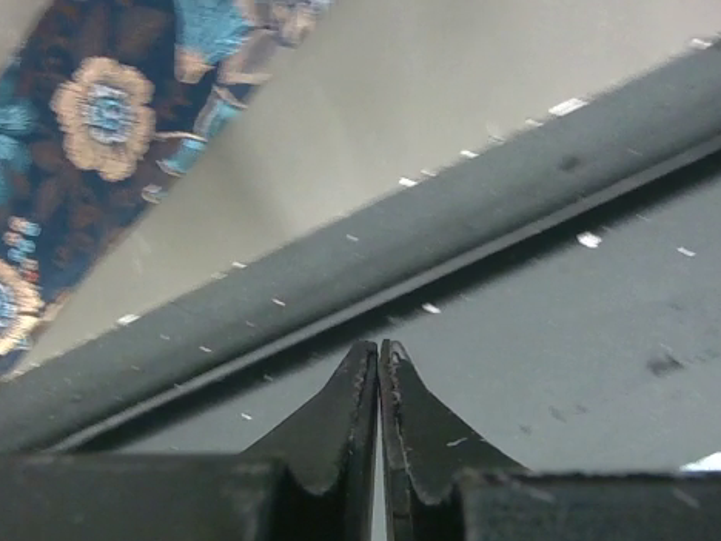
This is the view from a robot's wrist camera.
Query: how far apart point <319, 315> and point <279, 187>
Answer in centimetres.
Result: 4.7 centimetres
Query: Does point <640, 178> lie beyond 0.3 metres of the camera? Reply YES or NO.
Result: NO
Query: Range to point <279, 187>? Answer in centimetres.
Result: 16.9 centimetres
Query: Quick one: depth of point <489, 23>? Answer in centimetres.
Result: 15.3 centimetres
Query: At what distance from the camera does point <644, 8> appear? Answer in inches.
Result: 6.1 inches
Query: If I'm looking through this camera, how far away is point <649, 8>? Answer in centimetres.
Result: 15.5 centimetres
